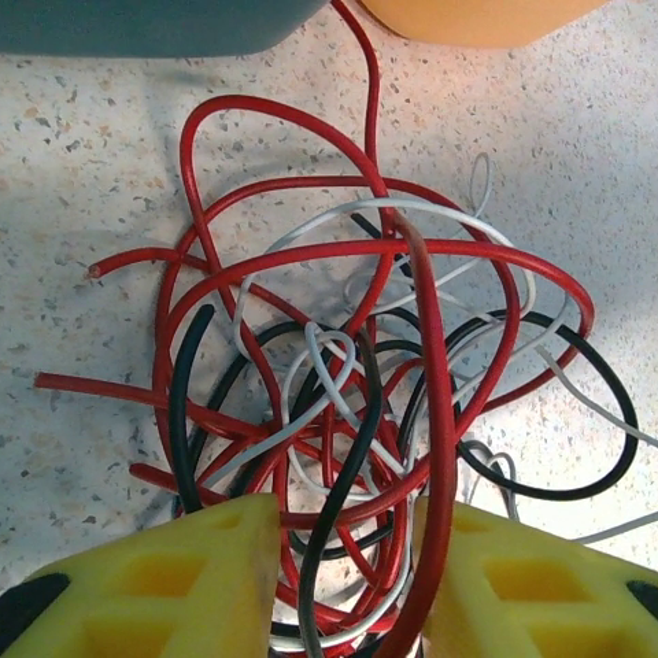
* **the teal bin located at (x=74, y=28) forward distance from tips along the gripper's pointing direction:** 63 mm
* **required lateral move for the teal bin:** left
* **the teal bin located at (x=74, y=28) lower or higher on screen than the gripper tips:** higher
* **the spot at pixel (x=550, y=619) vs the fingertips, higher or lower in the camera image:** lower
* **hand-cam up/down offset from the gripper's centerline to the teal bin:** up by 79 mm
